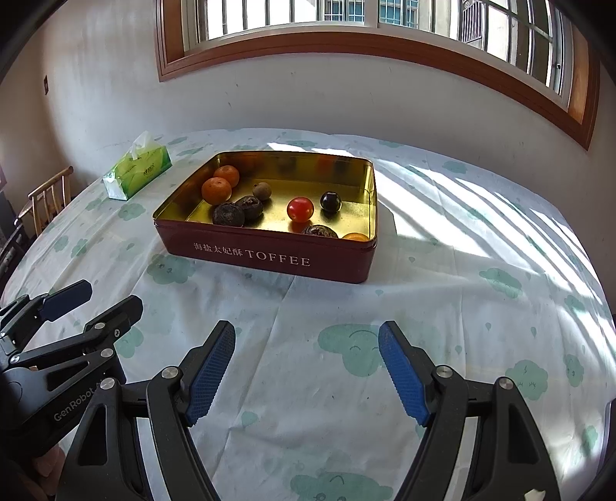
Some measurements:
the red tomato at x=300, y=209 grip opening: 31 mm
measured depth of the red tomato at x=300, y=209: 266 mm
